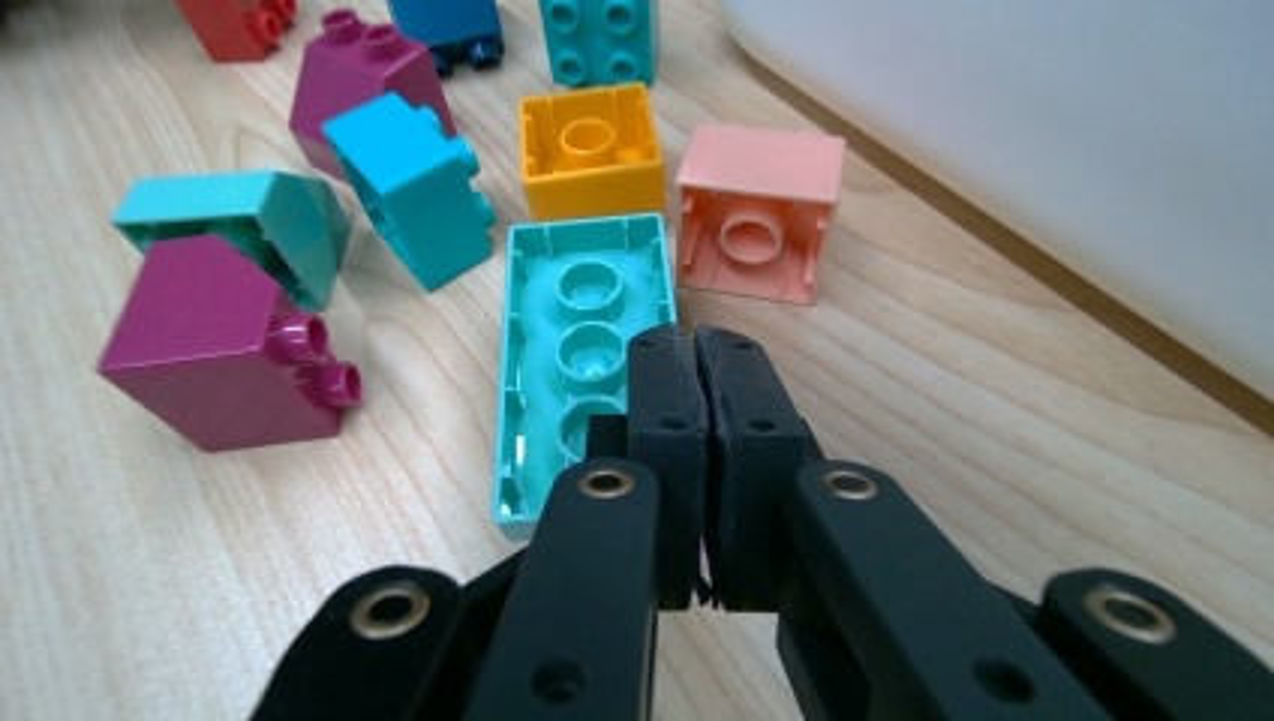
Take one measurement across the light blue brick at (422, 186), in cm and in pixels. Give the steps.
Actual size: about 4.3 cm
Endpoints: (376, 100), (466, 270)
Size in the image = sqrt((466 - 376)^2 + (270 - 100)^2) = 192 px
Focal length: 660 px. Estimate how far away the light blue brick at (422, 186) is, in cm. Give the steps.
Distance = focal length * actual size / size in the image = 660 * 4.3 / 192 = 14.8 cm
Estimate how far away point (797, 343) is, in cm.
14.2
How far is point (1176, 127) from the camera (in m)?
0.104
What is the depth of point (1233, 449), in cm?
12.2
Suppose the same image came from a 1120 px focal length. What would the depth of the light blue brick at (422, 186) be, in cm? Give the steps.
Distance = focal length * actual size / size in the image = 1120 * 4.3 / 192 = 25.1 cm
